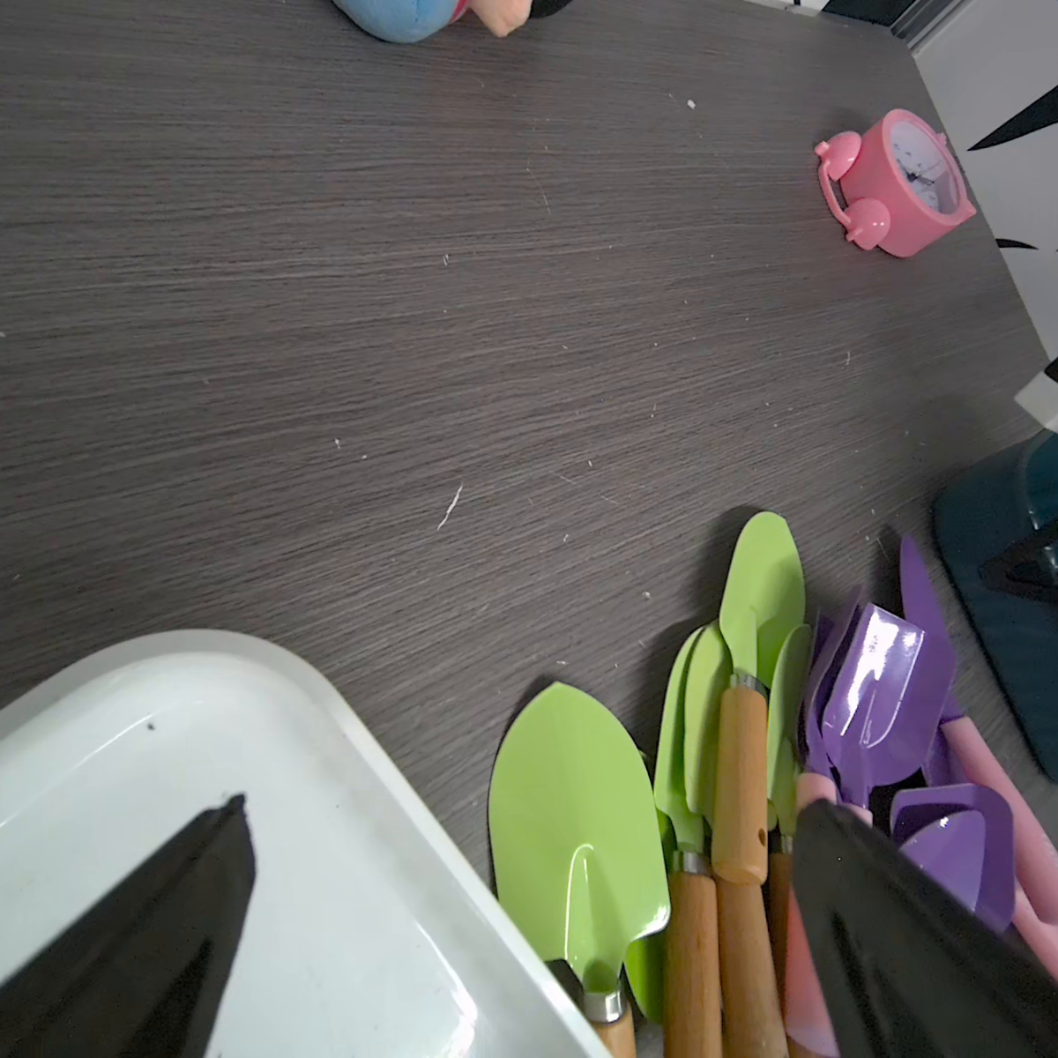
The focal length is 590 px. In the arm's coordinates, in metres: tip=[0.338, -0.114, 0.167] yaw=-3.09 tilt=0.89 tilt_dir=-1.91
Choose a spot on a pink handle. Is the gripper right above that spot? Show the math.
Pink handle: pixel (1057, 897)
Where the gripper would land: (388, 795)
Error right in the image ≈ 0.376 m
Error up in the image ≈ -0.067 m
Image right, in the arm's axes = (cos(yaw), sin(yaw)) = (cos(-3.09), sin(-3.09)) = (-0.999, -0.052)
Image up, in the arm's axes = (-sin(yaw), cos(yaw)) = (0.052, -0.999)
Move = error right * image right + error up * image up = 0.376 * (-0.999, -0.052) + (-0.067) * (0.052, -0.999) = (-0.379, 0.047) m
Goal = tip + move = (0.338, -0.114) + (-0.379, 0.047) = (-0.041, -0.067) m
Distance to move = sqrt((-0.379)^2 + 0.047^2) = 0.382 m
Lined up (within 0.02 m)? 0.382 >= 0.02, so no
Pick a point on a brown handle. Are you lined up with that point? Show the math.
Brown handle: pixel (740, 780)
Where the gripper would land: (388, 795)
Error right in the image ≈ 0.166 m
Error up in the image ≈ -0.005 m (measured parallel to the ground, though from here the point appears above the landing spot)
Image right, in the arm's axes = (cos(yaw), sin(yaw)) = (cos(-3.09), sin(-3.09)) = (-0.999, -0.052)
Image up, in the arm's axes = (-sin(yaw), cos(yaw)) = (0.052, -0.999)
Move = error right * image right + error up * image up = 0.166 * (-0.999, -0.052) + (-0.005) * (0.052, -0.999) = (-0.166, -0.004) m
Goal = tip + move = (0.338, -0.114) + (-0.166, -0.004) = (0.172, -0.118) m
Distance to move = sqrt((-0.166)^2 + (-0.004)^2) = 0.166 m
Lined up (within 0.02 m)? 0.166 >= 0.02, so no
